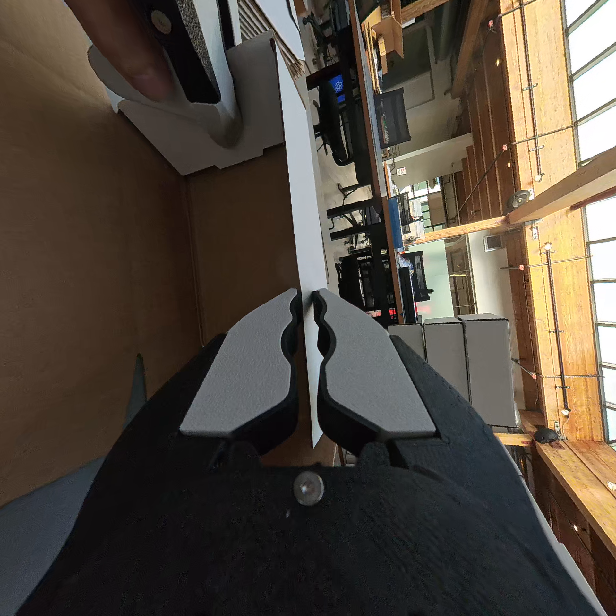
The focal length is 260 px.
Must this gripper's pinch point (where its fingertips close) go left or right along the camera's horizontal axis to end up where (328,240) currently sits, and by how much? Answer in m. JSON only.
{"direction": "right", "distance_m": 0.044}

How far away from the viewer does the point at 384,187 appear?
1.951m

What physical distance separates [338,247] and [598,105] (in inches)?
218.11

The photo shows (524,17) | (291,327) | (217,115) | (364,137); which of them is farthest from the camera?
(524,17)

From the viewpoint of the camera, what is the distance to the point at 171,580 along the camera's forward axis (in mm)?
39

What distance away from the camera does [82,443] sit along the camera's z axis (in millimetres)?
122

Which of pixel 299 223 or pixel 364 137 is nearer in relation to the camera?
pixel 299 223

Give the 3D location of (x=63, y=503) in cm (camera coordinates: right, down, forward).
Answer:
(-10.8, 8.6, 11.4)

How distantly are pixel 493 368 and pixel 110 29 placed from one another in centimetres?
47.6

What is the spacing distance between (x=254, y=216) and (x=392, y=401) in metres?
0.144

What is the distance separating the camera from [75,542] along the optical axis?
1.81 inches

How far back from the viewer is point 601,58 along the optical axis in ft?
14.616

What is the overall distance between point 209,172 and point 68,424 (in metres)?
0.172

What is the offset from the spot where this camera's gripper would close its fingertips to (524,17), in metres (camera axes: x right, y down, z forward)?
(4.059, -5.436, 4.703)

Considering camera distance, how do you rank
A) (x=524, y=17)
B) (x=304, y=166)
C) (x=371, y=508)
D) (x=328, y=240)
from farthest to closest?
(x=524, y=17)
(x=328, y=240)
(x=304, y=166)
(x=371, y=508)

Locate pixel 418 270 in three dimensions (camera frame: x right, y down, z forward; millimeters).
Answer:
(965, -326, 2257)

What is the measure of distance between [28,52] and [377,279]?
1.727 meters

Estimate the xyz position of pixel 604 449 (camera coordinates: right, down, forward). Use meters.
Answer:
(5.559, 2.651, 4.849)

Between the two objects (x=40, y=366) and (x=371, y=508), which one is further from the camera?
(x=40, y=366)

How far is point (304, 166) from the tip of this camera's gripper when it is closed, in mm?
78

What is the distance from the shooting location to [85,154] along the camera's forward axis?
139mm

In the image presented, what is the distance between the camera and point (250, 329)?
9.8 cm

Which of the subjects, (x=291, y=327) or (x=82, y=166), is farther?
(x=82, y=166)

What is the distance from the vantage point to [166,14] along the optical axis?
0.080 meters

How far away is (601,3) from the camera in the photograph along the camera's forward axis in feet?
14.250

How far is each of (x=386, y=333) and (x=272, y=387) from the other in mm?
47

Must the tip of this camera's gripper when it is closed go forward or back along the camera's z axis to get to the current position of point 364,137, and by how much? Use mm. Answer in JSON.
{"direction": "forward", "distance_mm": 1540}
